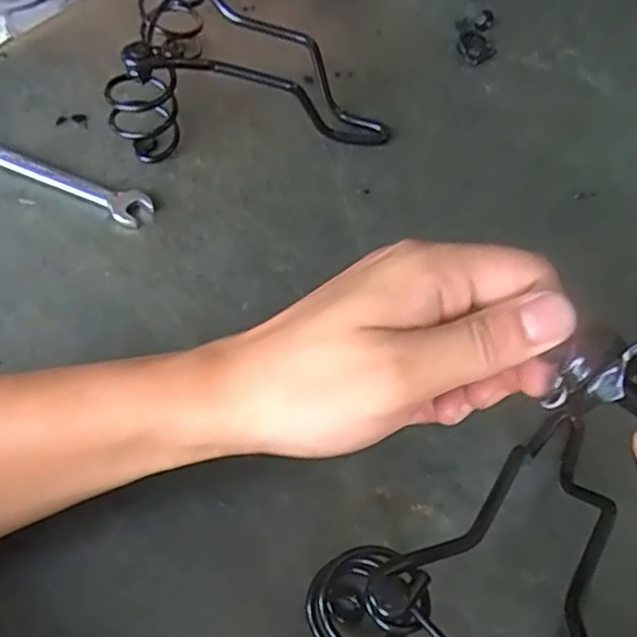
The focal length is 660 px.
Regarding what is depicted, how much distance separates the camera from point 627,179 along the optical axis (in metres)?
0.478

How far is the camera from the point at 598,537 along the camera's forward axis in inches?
11.41

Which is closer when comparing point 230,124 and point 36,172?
point 36,172

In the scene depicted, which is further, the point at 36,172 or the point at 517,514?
the point at 36,172

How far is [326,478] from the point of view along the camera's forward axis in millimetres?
336

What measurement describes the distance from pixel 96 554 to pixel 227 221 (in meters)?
0.217

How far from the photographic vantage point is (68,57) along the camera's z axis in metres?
0.477

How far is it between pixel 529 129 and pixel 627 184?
0.077m

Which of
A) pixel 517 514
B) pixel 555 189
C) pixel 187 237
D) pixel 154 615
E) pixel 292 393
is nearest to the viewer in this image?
pixel 292 393

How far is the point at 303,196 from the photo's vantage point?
1.441 ft

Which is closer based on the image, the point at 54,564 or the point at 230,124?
the point at 54,564

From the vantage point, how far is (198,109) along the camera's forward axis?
0.474m

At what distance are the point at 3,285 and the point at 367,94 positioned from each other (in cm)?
28.9

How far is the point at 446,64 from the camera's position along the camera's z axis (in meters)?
0.519

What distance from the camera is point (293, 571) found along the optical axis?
0.311 metres

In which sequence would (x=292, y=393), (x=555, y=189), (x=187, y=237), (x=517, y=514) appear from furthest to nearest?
(x=555, y=189)
(x=187, y=237)
(x=517, y=514)
(x=292, y=393)

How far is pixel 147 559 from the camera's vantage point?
30.2cm

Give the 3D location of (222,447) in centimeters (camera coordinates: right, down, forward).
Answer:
(-3.6, 4.9, 24.5)

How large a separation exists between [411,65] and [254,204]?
182 millimetres

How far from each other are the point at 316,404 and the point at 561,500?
0.187 metres

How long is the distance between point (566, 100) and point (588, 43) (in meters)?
0.066

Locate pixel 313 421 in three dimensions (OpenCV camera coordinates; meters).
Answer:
(-0.002, 0.035, 0.226)

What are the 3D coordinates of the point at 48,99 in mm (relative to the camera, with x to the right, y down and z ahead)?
(-184, -148, 454)
